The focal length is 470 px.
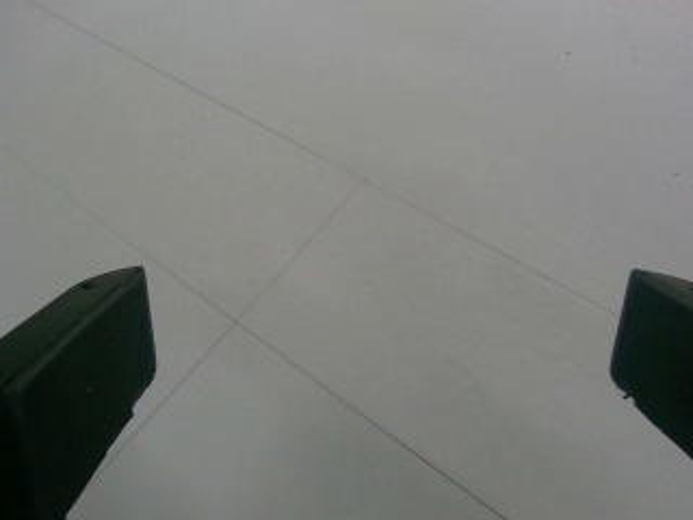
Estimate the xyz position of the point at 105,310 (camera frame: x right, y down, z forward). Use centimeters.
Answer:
(-3.8, 0.8, 7.2)

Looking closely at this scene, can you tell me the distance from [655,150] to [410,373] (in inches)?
6.79

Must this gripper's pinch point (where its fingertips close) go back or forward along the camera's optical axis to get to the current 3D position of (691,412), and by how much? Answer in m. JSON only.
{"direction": "back", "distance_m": 0.034}

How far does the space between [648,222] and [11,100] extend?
345mm

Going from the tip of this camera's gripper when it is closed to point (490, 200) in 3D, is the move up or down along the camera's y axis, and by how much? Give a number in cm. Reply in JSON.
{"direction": "up", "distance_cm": 3.5}

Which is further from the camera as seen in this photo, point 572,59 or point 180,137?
point 572,59

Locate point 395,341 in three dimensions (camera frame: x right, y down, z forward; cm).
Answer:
(1.9, 3.3, 19.0)

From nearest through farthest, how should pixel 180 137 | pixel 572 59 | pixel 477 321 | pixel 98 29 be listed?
pixel 477 321, pixel 180 137, pixel 572 59, pixel 98 29

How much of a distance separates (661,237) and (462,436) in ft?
0.43

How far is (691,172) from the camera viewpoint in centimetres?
23.0

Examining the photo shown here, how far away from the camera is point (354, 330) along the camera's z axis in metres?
0.19

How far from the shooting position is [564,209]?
0.724ft

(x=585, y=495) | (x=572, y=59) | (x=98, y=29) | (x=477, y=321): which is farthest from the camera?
(x=98, y=29)

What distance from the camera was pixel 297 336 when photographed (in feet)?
0.63

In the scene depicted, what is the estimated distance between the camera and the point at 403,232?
21.7 cm

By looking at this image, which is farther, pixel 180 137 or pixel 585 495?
pixel 180 137

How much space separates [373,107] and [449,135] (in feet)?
0.15

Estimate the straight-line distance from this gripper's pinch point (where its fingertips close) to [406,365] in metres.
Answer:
0.08

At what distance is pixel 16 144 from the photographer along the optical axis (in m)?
0.25

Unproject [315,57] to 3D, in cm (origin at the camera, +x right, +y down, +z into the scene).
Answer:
(-1.9, -12.2, 28.1)

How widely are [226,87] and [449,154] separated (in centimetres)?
13.3

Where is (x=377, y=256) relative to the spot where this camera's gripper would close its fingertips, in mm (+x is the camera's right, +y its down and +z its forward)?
(7, -8, 97)

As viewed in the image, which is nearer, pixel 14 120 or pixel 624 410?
pixel 624 410

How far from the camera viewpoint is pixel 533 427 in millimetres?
172

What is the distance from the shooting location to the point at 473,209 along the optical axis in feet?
0.73

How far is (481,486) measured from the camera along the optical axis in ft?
0.53

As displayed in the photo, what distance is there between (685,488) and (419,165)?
0.17 m
